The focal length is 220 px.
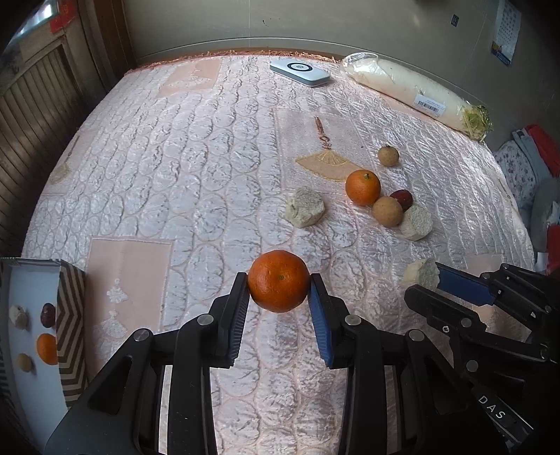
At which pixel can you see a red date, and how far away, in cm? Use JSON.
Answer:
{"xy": [403, 198], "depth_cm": 18.2}

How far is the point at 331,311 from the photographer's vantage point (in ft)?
0.28

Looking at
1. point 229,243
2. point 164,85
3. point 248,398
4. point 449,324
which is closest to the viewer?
point 449,324

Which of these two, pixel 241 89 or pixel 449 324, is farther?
pixel 241 89

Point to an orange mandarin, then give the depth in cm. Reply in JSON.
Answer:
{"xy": [279, 280], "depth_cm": 10.5}

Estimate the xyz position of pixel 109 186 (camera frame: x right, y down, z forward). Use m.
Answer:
(-0.191, -0.046, 0.184)

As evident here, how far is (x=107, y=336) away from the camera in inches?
4.75

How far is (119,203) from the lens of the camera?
0.576 ft

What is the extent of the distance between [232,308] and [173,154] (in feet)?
0.63

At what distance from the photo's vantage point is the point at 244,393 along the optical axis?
0.12m

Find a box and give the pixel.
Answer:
[71,326]

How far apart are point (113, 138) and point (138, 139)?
5.5 centimetres

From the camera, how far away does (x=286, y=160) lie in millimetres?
211

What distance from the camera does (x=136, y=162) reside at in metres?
0.20

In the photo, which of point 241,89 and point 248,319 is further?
point 241,89

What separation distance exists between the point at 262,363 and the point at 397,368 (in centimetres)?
9.9

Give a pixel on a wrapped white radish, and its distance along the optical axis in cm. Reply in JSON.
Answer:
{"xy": [417, 94], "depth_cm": 25.8}

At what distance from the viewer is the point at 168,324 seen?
13.5 centimetres

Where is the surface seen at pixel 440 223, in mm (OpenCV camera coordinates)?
(179, -4, 193)

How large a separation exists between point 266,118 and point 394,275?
0.22m

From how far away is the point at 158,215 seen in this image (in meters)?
0.17
